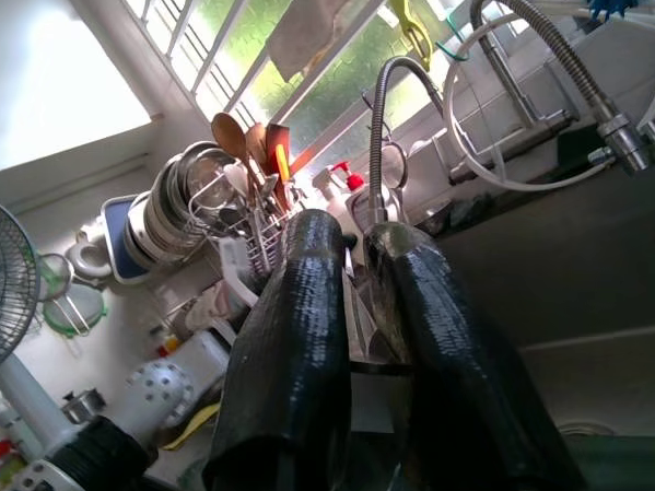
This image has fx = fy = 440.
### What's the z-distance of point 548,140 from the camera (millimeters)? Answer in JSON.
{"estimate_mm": 493}

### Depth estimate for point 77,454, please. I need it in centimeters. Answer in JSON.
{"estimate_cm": 32.5}

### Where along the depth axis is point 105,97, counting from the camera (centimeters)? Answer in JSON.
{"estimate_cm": 108.6}

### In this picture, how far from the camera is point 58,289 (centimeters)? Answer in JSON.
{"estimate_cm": 104.2}

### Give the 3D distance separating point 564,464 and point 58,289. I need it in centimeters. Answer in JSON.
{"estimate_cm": 119.0}

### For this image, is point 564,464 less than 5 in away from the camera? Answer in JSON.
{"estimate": true}

